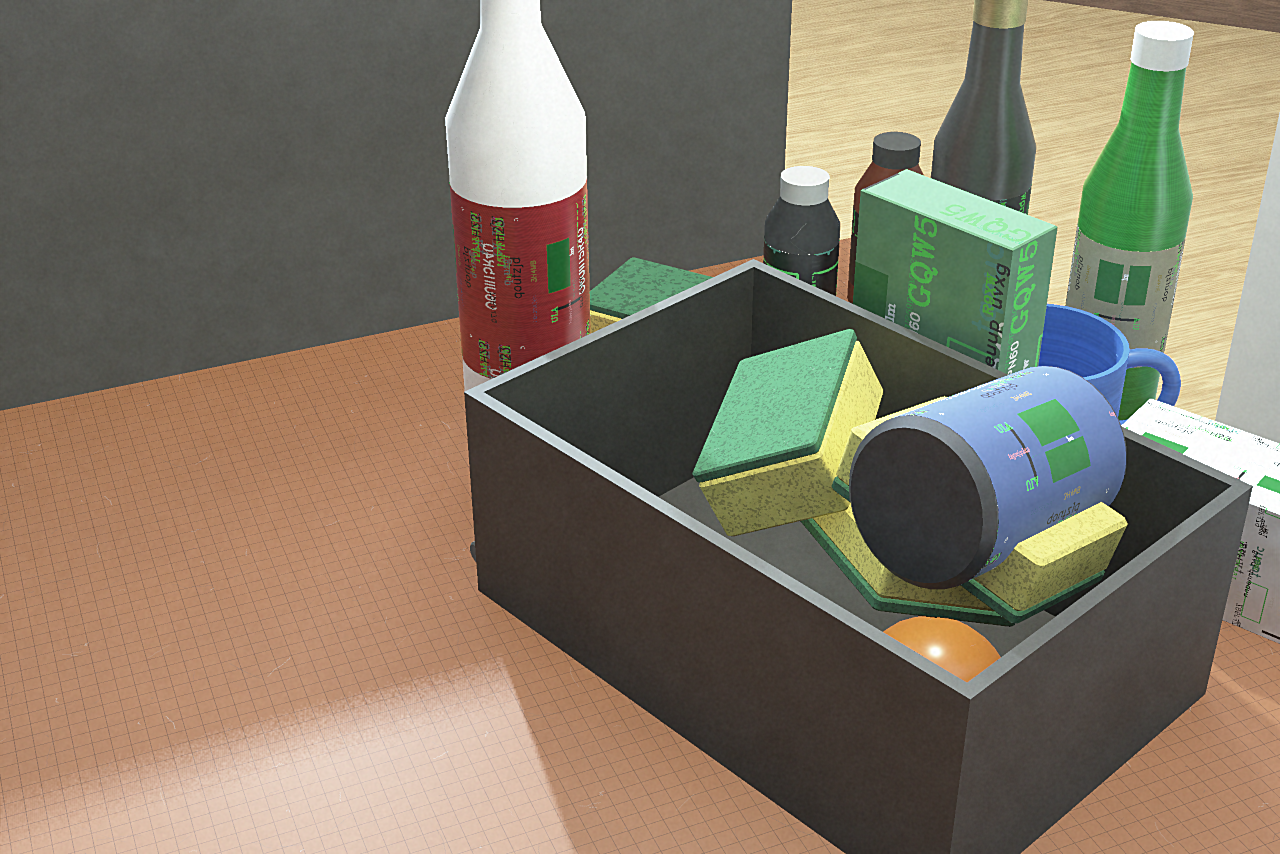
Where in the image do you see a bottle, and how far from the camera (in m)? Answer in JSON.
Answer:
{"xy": [1138, 208], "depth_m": 0.930}

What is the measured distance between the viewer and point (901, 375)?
867mm

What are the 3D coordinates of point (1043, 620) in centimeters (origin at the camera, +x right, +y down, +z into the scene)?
(20.1, 9.7, 84.9)

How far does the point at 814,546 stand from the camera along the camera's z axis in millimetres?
902

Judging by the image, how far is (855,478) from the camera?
2.355 feet

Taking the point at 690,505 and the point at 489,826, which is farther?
the point at 690,505

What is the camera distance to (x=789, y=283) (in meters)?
0.903

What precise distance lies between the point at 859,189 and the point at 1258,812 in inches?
19.33

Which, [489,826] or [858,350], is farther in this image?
[858,350]

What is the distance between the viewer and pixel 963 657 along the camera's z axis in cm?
72.4

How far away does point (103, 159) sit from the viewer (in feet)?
4.012

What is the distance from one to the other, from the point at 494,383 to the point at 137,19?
529mm

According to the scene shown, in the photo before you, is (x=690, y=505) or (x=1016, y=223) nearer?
(x=1016, y=223)

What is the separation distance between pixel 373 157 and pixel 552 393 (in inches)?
20.53

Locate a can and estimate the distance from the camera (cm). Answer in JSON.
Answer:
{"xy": [984, 473], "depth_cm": 67.5}

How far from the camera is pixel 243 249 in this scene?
4.267ft

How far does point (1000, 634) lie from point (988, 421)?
0.182m

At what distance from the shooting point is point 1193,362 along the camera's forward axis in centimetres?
233.7

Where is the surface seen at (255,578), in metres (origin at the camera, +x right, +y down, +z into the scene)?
(-0.200, 0.079, 0.886)
